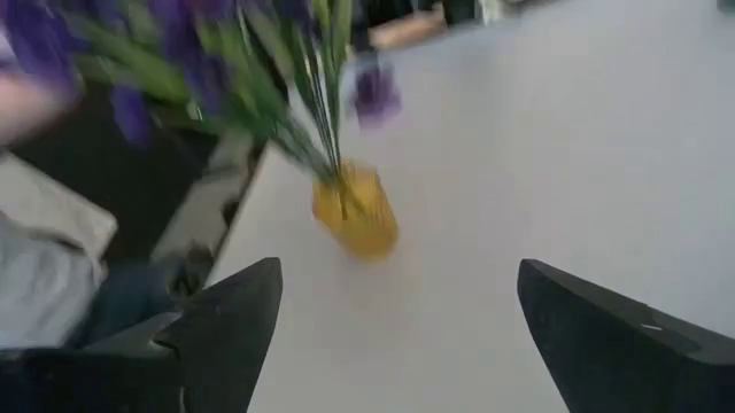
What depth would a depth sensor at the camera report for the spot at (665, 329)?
The depth of the spot at (665, 329) is 0.064 m.
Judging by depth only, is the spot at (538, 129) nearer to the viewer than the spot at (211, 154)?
Yes.
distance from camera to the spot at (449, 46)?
The photo places the spot at (449, 46) at a depth of 0.605 m.
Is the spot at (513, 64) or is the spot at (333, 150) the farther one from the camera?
Of the spot at (513, 64) and the spot at (333, 150), the one sitting further away is the spot at (513, 64).
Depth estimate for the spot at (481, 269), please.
The distance between the lens and the spot at (481, 269) is 0.333 m.
